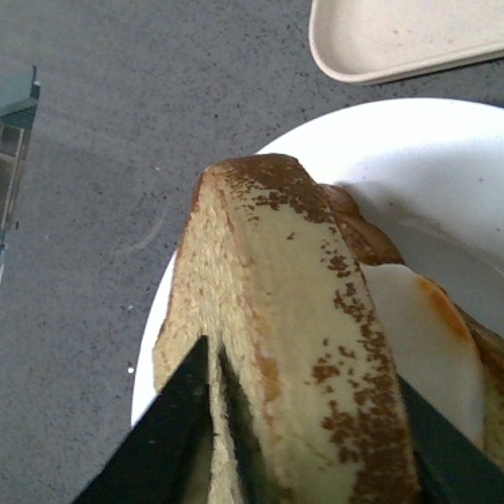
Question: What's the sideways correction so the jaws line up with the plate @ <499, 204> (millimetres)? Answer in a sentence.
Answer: Measured sideways from the fingers, the position of the plate @ <499, 204> is 66 millimetres to the right.

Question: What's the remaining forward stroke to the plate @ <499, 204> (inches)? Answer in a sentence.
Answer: Counting only the direction the gripper points, the plate @ <499, 204> is ahead of the jaw tips by 2.1 inches.

